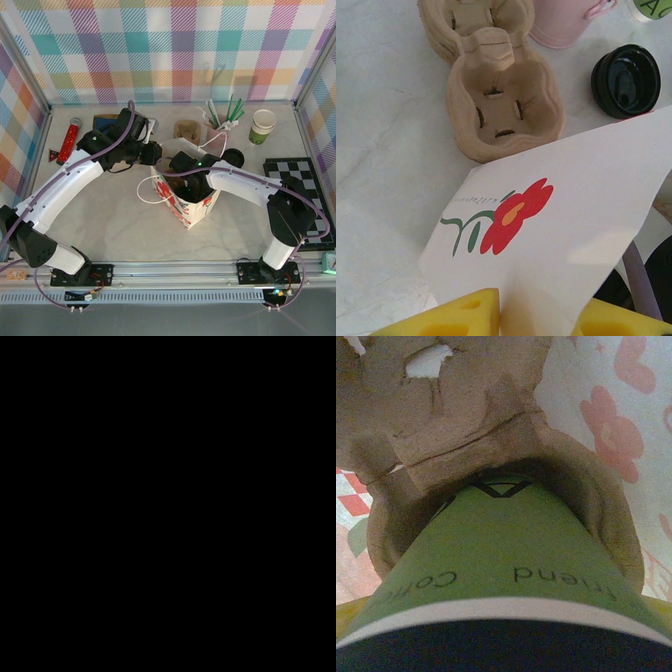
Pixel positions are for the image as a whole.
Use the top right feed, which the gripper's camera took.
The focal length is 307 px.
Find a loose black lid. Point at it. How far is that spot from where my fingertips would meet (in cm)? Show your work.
Where the fingertips would meet: pixel (523, 303), depth ≈ 9.3 cm
Loose black lid: pixel (626, 79), depth ≈ 40.3 cm
Forward = object depth - fingertip depth = 40.3 - 9.3 = 31.0 cm
Right of the fingertips ≈ 13.9 cm
Down from the fingertips ≈ -17.8 cm
Distance = √(forward² + right² + down²) = √(31.0² + 13.9² + (-17.8)²) = 38.4 cm
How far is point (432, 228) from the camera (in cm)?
32.7
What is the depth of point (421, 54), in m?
0.352
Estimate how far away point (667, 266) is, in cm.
12.1
